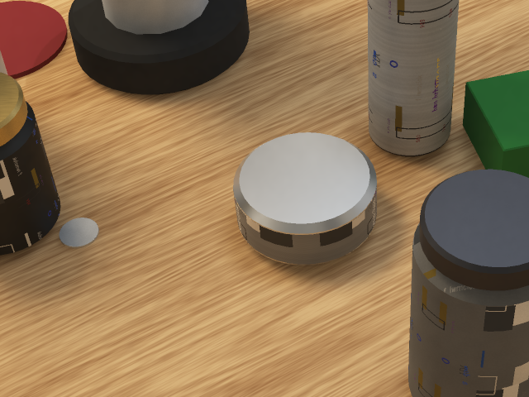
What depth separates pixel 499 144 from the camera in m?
0.639

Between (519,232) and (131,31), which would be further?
(131,31)

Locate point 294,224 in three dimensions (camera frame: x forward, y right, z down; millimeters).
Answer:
(609, 17, 15)

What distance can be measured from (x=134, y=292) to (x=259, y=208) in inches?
3.47

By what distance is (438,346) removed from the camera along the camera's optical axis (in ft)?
1.642

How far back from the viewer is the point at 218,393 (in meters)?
0.574

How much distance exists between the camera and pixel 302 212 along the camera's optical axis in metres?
0.614

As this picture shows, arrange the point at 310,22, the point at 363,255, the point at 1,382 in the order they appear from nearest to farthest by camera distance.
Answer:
1. the point at 1,382
2. the point at 363,255
3. the point at 310,22

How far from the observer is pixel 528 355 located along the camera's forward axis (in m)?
0.495

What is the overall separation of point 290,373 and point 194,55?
0.830 ft

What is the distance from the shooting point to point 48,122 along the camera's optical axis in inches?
29.18

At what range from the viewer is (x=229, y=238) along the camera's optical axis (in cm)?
65.2

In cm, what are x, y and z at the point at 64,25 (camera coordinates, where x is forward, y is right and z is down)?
(81.3, -15.1, -13.1)

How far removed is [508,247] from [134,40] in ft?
1.200

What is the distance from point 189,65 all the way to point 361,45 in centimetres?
12.9

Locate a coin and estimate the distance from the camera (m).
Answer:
(78, 232), 0.662 m

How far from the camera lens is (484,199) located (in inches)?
18.93

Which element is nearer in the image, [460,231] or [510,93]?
[460,231]
